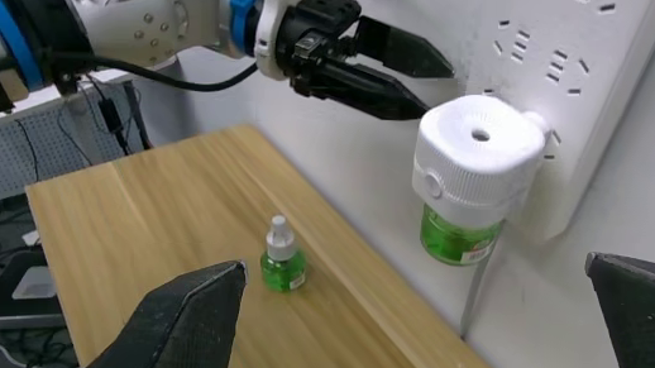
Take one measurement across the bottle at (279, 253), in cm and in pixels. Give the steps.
Real size ~ 3.7 cm
Edges: (263, 253), (302, 253)
Size in pixels = 302 - 263 = 39 px
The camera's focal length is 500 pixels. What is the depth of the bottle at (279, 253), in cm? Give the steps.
Depth = focal length * real size / size in pixels = 500 * 3.7 / 39 = 47.4 cm
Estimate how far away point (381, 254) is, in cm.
53.6
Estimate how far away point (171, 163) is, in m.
0.62
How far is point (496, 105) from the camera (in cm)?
24.0
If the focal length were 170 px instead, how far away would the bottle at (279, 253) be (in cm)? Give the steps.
Depth = focal length * real size / size in pixels = 170 * 3.7 / 39 = 16.1 cm
